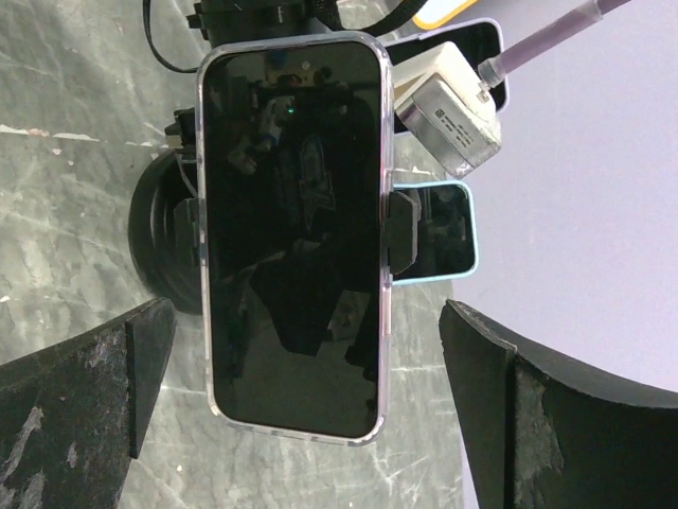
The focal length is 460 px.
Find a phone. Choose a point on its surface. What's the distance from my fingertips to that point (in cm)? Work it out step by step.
Where the fingertips would meet: at (306, 310), depth ≈ 14.9 cm
Phone: at (295, 94), depth ≈ 16.0 cm
Ahead = object depth − fingertip depth = 16.0 − 14.9 = 1.1 cm
Right of the fingertips ≈ -0.4 cm
Down from the fingertips ≈ -7.4 cm
Total distance = √(ahead² + right² + down²) = √(1.1² + (-0.4)² + (-7.4)²) = 7.5 cm
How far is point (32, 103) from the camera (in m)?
0.239
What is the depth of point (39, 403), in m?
0.079
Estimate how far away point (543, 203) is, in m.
0.578
